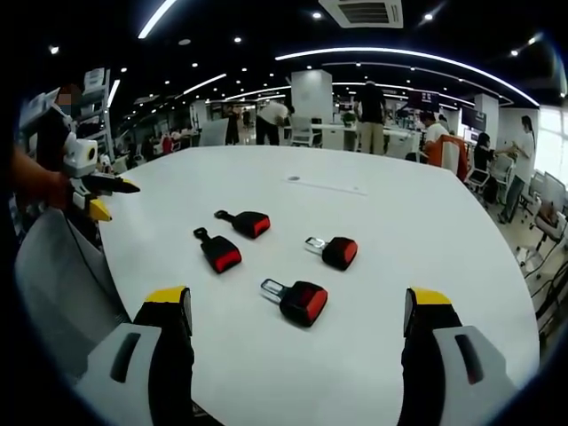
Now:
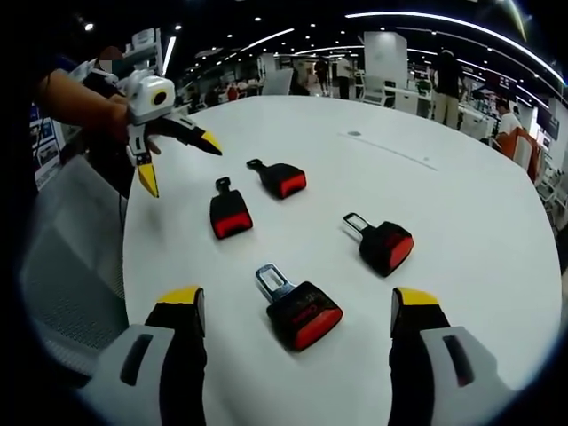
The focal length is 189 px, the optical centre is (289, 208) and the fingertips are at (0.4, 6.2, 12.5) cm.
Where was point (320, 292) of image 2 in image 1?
[310, 283]
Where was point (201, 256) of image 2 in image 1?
[208, 289]
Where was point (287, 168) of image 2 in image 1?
[252, 214]
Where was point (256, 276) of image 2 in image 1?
[262, 288]
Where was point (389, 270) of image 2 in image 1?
[345, 266]
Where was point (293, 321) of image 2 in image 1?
[300, 303]
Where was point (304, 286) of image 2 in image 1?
[298, 283]
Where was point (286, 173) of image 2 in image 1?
[254, 218]
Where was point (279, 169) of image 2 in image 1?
[245, 216]
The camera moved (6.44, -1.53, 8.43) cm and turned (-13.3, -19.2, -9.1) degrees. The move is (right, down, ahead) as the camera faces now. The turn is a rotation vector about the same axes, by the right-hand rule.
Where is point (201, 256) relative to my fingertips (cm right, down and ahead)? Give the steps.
Match in image 1: (208, 289)
Lens distortion: too large to triangulate
Estimated depth ≈ 21.0 cm
Right of the camera ≈ -10.9 cm
Down from the camera ≈ 5.9 cm
From the fingertips = (right, down, depth) - fingertips = (-10.9, 5.9, 21.0) - (0.4, 6.2, 12.5) = (-11.3, -0.3, 8.5) cm
Would closing now pinch that exact spot? no
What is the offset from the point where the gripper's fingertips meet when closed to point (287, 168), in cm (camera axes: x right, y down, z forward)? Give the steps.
Match in image 1: (252, 214)
Lens distortion: small
Without the rotation = (252, 214) rotated by (13.3, 19.2, 9.1) degrees = (319, 169)
Shift in x = 319 - 287 = 32 px
Pixels from centre = 319 - 289 = 30 px
Depth = (focal length · move right - pixels from centre · move ahead) / shift = (189 · 6.44 - 30 · 8.43) / 32 = (1217.16 - 252.9) / 32 = 964.26 / 32 = 30.1 cm
Right of the camera ≈ -0.3 cm
Down from the camera ≈ -6.6 cm
From the fingertips = (right, down, depth) - fingertips = (-0.3, -6.6, 30.1) - (0.4, 6.2, 12.5) = (-0.7, -12.8, 17.6) cm
Would closing now pinch that exact spot? no
